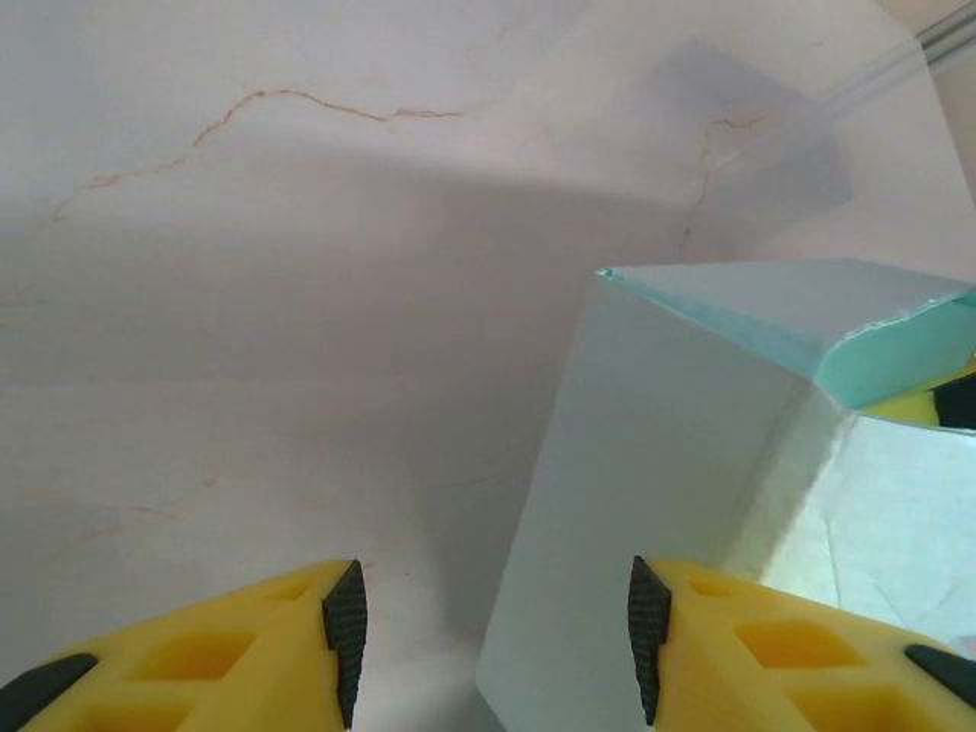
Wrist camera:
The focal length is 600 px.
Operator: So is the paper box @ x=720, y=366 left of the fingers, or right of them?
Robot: Right
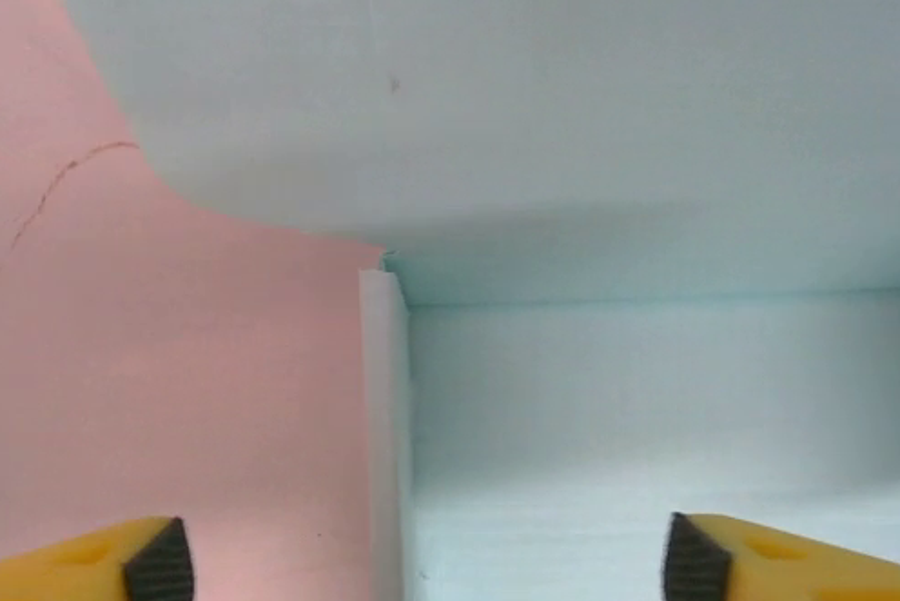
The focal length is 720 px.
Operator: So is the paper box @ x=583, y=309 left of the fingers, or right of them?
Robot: Right
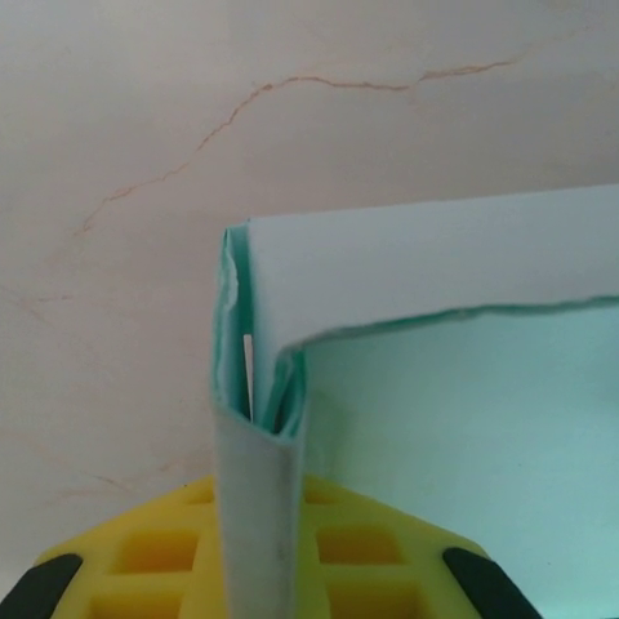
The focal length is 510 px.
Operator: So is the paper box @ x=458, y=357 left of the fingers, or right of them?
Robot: Right
